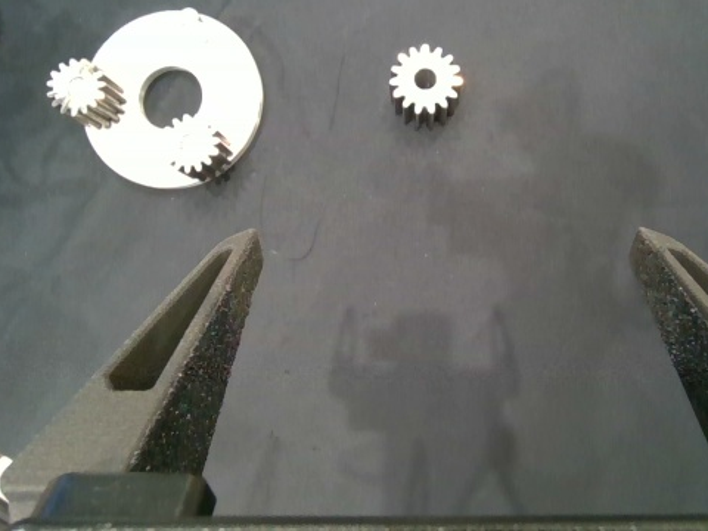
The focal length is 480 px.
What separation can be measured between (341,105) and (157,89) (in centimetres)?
14.4

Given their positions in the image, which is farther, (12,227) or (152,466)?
(12,227)

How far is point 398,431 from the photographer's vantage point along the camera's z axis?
1.119 ft

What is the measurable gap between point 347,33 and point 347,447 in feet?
1.019

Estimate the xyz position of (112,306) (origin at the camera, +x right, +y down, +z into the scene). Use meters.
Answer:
(-0.180, 0.031, 0.378)

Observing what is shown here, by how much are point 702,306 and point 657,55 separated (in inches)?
13.31

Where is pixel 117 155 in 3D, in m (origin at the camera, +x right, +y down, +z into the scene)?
(-0.176, -0.082, 0.377)

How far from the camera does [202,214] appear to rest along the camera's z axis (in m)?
0.374

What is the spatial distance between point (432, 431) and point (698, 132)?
0.965ft

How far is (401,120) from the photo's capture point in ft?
1.176

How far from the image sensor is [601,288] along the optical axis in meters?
0.329

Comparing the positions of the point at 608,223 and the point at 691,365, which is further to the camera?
the point at 608,223

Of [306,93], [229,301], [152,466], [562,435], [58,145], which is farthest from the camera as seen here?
[58,145]

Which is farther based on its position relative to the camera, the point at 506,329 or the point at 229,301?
the point at 506,329

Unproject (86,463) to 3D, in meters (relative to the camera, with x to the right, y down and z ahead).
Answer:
(-0.037, 0.028, 0.071)

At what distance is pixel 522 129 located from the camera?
1.134 ft

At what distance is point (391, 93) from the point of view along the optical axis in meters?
0.340

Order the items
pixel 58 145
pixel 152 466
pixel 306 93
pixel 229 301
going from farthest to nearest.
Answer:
pixel 58 145, pixel 306 93, pixel 229 301, pixel 152 466

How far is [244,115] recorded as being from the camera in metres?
0.366

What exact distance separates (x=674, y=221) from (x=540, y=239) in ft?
0.324

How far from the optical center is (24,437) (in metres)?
0.380

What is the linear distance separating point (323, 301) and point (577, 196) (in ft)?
0.661

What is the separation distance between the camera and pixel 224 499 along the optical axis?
35.5 cm
